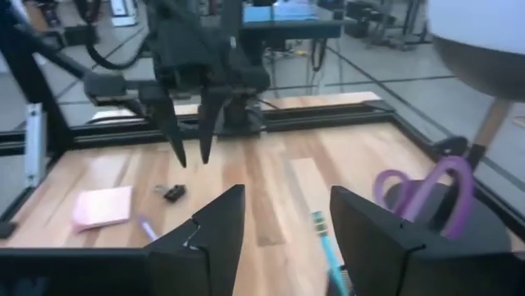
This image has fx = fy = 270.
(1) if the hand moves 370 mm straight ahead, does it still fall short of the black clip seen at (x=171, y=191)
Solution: No.
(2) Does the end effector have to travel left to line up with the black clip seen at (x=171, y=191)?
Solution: Yes.
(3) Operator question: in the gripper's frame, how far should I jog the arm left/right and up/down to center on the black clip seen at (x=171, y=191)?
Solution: Left: 160 mm and down: 160 mm.
